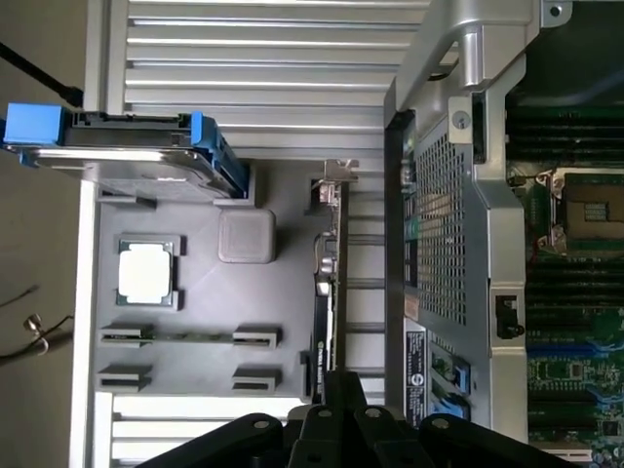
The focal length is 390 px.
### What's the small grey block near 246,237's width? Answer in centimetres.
Around 3.0 cm.

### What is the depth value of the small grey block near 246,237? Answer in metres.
Around 0.199 m.

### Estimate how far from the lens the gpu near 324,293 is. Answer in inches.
Around 10.2 in.

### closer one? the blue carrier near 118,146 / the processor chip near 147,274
The blue carrier.

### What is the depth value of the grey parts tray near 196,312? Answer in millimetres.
Around 332 mm.

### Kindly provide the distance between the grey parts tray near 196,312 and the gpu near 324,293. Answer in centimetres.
Around 13.4 cm.

